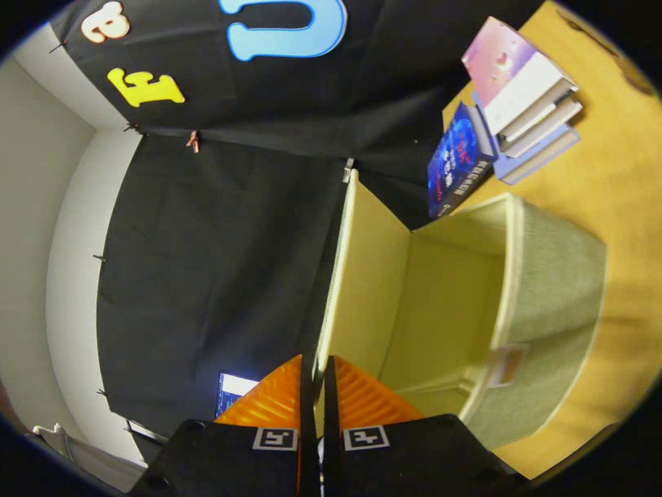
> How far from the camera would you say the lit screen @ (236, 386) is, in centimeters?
84.0 centimeters.
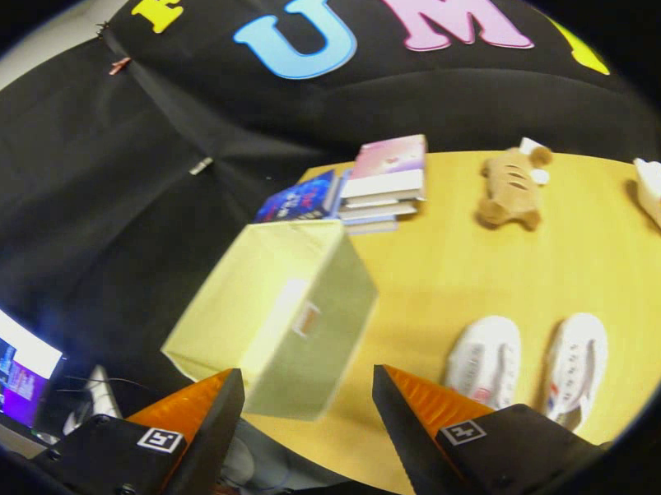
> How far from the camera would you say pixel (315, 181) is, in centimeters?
69.4 centimeters.
